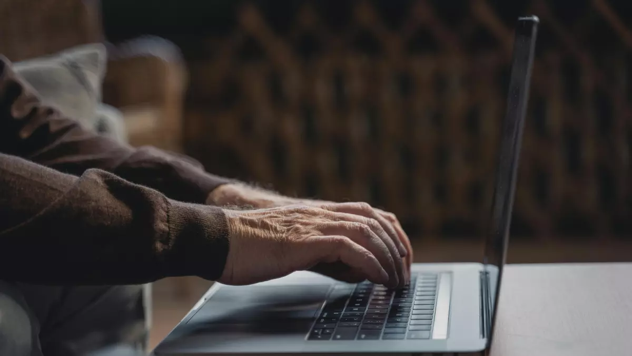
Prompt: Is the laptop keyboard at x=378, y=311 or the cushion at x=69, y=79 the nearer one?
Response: The laptop keyboard

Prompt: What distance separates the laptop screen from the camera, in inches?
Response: 34.2 inches

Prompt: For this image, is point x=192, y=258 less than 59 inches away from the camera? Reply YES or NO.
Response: YES

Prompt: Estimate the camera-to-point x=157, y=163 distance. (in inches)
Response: 41.6 inches

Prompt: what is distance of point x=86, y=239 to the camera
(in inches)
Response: 32.3 inches

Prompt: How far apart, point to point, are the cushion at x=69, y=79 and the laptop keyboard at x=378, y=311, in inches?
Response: 26.7 inches

